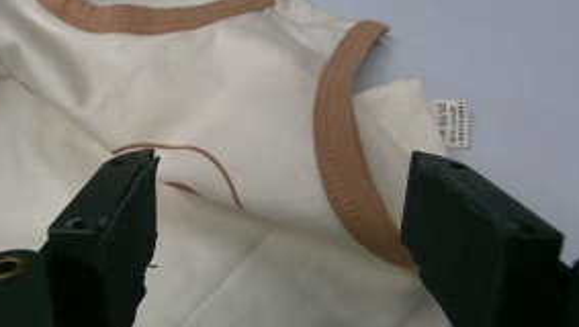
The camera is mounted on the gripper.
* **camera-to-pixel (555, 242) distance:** 7 cm.
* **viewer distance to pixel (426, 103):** 18 cm.
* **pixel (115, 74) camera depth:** 17 cm.
